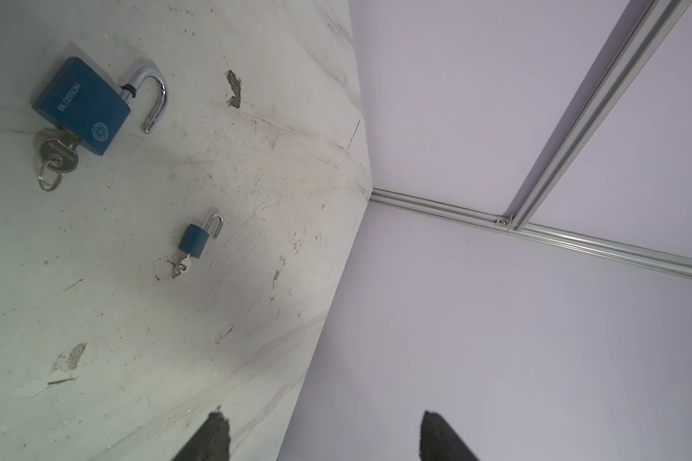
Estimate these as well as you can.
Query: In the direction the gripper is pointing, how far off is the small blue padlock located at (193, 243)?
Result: 8.0 inches
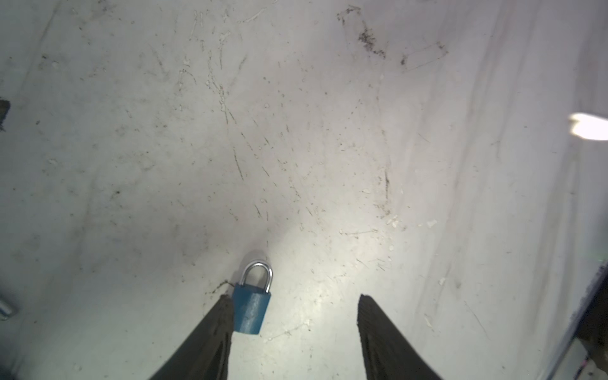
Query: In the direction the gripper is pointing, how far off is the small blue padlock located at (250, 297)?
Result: 1.3 inches
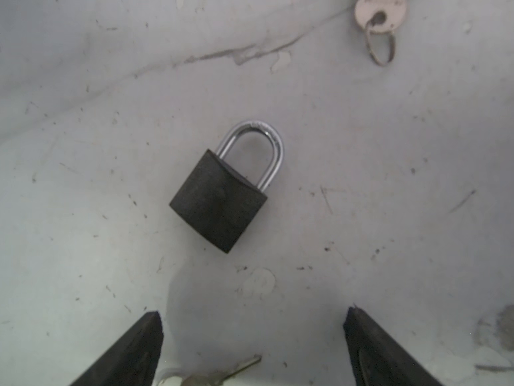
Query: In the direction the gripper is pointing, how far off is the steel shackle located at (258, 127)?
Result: 1.4 inches
